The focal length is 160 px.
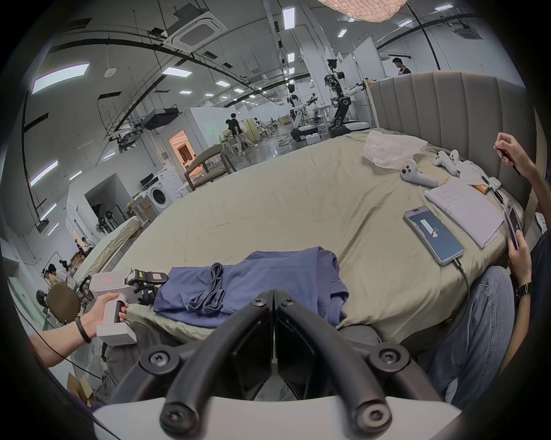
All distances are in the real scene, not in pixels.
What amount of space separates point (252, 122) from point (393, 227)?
7.841 m

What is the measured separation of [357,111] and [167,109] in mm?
7446

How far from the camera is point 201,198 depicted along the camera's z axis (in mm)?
991

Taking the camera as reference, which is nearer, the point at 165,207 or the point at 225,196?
the point at 225,196

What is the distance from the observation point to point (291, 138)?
185.82 inches

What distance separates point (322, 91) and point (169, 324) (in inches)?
258.80

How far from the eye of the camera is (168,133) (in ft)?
20.508

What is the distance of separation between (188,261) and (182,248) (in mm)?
116

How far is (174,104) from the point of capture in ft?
17.610

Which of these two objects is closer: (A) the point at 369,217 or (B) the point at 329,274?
(B) the point at 329,274

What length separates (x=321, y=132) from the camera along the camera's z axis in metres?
3.589

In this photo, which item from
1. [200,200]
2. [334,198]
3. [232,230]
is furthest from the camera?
[200,200]

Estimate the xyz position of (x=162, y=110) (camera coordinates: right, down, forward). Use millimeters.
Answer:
(-4862, -4740, 4831)

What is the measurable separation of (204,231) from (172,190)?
115.04 inches

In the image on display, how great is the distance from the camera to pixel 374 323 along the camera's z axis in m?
0.179

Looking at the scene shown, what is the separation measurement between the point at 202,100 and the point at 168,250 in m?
8.832

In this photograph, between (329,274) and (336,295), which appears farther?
(329,274)

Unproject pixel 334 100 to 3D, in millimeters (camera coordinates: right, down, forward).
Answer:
(1004, -2056, 2190)

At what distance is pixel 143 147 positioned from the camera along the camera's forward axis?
5.854 meters

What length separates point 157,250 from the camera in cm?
63.0

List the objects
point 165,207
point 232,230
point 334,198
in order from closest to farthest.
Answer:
point 334,198, point 232,230, point 165,207

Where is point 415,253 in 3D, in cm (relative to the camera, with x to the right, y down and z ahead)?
(25.1, 5.9, 21.9)

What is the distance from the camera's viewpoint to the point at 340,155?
28.01 inches
